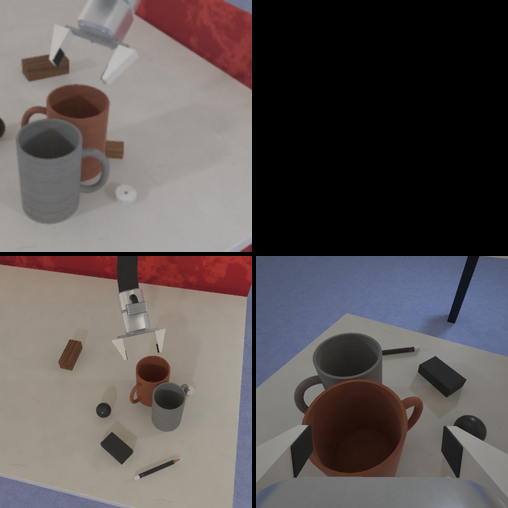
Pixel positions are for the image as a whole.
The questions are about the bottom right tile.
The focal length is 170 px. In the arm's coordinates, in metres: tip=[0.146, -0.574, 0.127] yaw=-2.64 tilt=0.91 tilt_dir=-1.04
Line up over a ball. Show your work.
Ball: at (472, 426)
Going straight down, the gripper lands at: (380, 480)
Gap right in the image ≈ 0.113 m
Gap up in the image ≈ 0.053 m
Image right, in the arm's axes = (cos(yaw), sin(yaw)) = (cos(-2.64), sin(-2.64)) = (-0.877, -0.481)
Image up, in the arm's axes = (-sin(yaw), cos(yaw)) = (0.481, -0.877)
Move = gap right × image right + gap up × image up = 0.113 × (-0.877, -0.481) + 0.053 × (0.481, -0.877) = (-0.074, -0.101) m
Goal = tip + move = (0.146, -0.574) + (-0.074, -0.101) = (0.072, -0.675) m
Length of the move = √((-0.074)² + (-0.101)²) = 0.125 m
Lined up before moving (within 0.02 m)? 0.125 ≥ 0.02, so no
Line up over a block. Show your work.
Block: at (441, 376)
Going straight down, the gripper lands at: (380, 480)
Gap right in the image ≈ 0.102 m
Gap up in the image ≈ 0.151 m
Image right, in the arm's axes = (cos(yaw), sin(yaw)) = (cos(-2.64), sin(-2.64)) = (-0.877, -0.481)
Image up, in the arm's axes = (-sin(yaw), cos(yaw)) = (0.481, -0.877)
Move = gap right × image right + gap up × image up = 0.102 × (-0.877, -0.481) + 0.151 × (0.481, -0.877) = (-0.017, -0.181) m
Goal = tip + move = (0.146, -0.574) + (-0.017, -0.181) = (0.129, -0.755) m
Length of the move = √((-0.017)² + (-0.181)²) = 0.182 m
Lined up before moving (within 0.02 m)? 0.182 ≥ 0.02, so no
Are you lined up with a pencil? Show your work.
Pencil: at (400, 350)
Going straight down, the gripper lands at: (380, 480)
Gap right in the image ≈ 0.041 m
Gap up in the image ≈ 0.232 m
Image right, in the arm's axes = (cos(yaw), sin(yaw)) = (cos(-2.64), sin(-2.64)) = (-0.877, -0.481)
Image up, in the arm's axes = (-sin(yaw), cos(yaw)) = (0.481, -0.877)
Move = gap right × image right + gap up × image up = 0.041 × (-0.877, -0.481) + 0.232 × (0.481, -0.877) = (0.076, -0.223) m
Goal = tip + move = (0.146, -0.574) + (0.076, -0.223) = (0.222, -0.797) m
Length of the move = √(0.076² + (-0.223)²) = 0.236 m
Lined up (within 0.02 m)? 0.236 ≥ 0.02, so no
